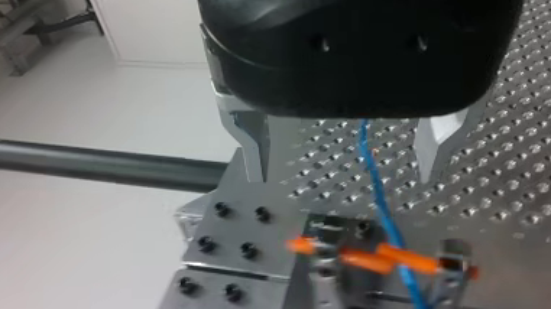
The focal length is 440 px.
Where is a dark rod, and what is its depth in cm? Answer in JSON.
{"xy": [161, 172], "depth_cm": 39.5}
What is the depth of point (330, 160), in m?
0.346
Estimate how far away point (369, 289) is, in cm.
26.1
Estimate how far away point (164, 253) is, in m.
1.140
